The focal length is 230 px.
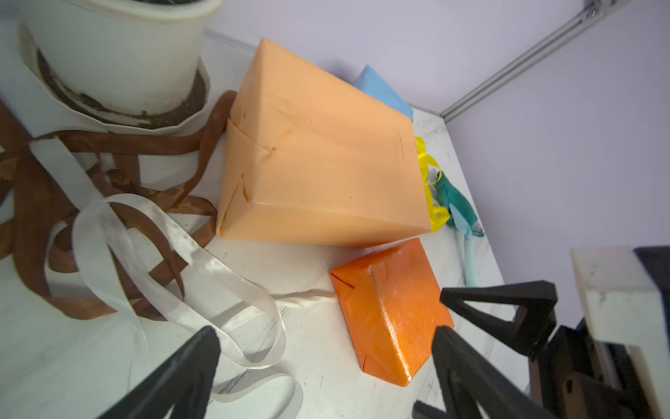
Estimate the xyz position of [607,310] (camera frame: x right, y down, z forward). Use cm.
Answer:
(12.8, 4.5, 10.8)

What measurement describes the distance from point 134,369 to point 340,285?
22.4 cm

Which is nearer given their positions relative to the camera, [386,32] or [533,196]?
[386,32]

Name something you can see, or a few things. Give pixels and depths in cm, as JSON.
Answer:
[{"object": "white ribbon", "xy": [198, 255], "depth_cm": 26.0}, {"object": "desk", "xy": [54, 362], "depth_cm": 18.4}, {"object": "brown ribbon", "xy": [116, 145], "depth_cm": 24.5}]

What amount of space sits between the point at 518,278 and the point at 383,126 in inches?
27.23

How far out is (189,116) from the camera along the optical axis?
295 mm

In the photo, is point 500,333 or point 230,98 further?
point 230,98

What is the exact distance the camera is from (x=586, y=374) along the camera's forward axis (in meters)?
0.148

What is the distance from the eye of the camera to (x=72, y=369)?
0.187m

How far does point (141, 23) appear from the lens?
0.171 meters

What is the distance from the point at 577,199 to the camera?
58.7cm

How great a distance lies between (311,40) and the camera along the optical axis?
444mm

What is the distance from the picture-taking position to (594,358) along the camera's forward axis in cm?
14.6

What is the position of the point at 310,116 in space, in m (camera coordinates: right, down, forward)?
(-0.019, -0.085, 0.237)

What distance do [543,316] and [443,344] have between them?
5.98 inches

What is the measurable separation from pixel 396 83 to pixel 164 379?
0.691 m

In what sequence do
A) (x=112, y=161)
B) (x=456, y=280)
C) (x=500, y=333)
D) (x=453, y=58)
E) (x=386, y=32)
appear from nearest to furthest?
(x=500, y=333)
(x=112, y=161)
(x=386, y=32)
(x=456, y=280)
(x=453, y=58)

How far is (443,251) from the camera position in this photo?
21.07 inches
